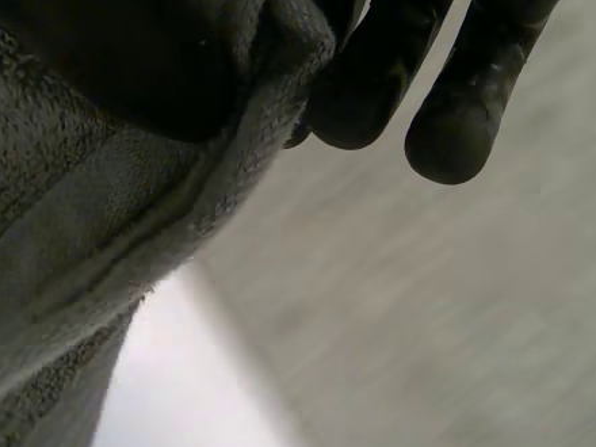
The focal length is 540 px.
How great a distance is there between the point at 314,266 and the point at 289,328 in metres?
0.074

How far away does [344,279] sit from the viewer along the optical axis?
0.568 metres

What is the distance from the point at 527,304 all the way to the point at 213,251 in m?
0.335

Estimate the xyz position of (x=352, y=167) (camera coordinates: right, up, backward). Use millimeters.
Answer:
(58, 60, -568)

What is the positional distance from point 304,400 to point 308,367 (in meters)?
0.034

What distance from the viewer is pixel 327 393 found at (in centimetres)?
57.0

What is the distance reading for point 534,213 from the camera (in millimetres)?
506

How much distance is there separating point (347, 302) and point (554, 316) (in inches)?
7.63

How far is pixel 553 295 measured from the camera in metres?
0.499

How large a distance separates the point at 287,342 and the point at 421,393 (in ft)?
0.480

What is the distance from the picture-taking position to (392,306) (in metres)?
0.550

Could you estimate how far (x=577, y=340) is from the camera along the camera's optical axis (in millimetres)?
492

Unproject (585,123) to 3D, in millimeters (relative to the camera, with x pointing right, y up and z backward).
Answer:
(264, 92, -494)

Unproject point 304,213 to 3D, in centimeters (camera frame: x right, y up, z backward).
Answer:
(0.6, 1.2, -58.6)

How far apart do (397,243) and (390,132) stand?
0.115 metres

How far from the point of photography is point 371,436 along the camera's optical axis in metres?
0.552

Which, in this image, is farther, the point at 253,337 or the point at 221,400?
the point at 253,337

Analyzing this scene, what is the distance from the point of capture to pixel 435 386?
1.748ft

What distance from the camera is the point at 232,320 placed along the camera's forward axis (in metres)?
0.610
